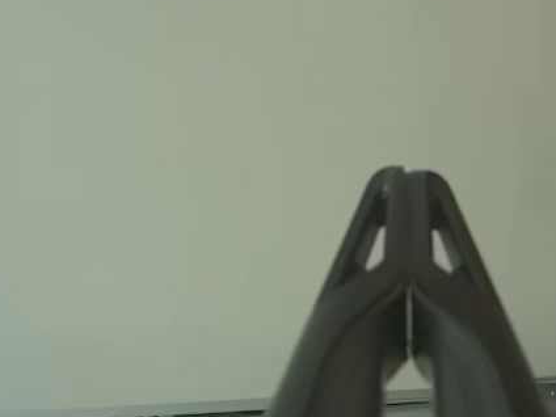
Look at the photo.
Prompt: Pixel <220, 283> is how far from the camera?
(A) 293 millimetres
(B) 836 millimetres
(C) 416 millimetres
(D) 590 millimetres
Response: B

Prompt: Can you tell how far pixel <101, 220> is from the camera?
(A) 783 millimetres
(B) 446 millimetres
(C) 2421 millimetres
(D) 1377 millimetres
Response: A

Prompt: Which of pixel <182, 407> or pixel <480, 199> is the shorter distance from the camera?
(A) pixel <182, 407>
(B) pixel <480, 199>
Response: B

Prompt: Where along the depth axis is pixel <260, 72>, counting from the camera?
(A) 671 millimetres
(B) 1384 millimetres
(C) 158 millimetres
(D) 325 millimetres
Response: A

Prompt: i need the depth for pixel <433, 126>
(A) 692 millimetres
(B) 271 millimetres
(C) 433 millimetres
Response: A

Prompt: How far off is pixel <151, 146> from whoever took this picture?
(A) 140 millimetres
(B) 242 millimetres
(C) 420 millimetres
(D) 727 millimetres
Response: D

